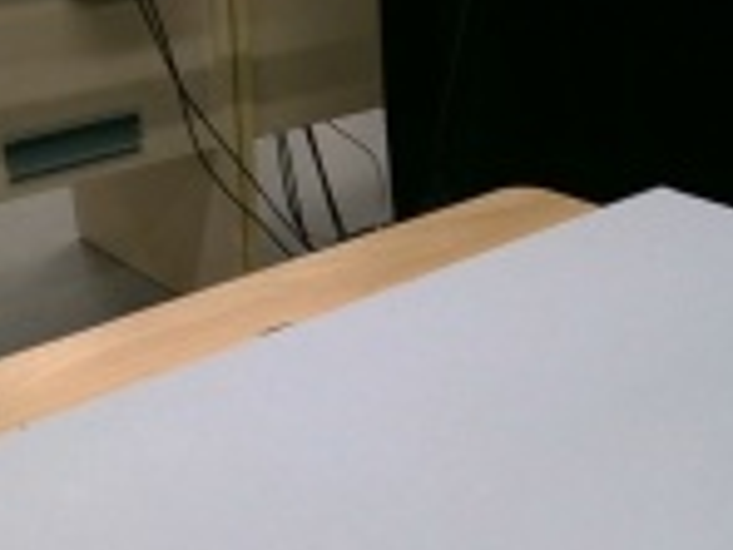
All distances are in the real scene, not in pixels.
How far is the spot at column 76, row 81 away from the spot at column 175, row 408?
118.9 cm
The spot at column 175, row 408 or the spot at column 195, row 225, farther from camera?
the spot at column 195, row 225
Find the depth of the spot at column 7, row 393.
46.6 cm
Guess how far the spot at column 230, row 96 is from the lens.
168.7 cm
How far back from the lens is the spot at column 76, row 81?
151.4 cm
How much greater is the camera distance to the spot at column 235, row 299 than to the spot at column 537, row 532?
21.0 cm
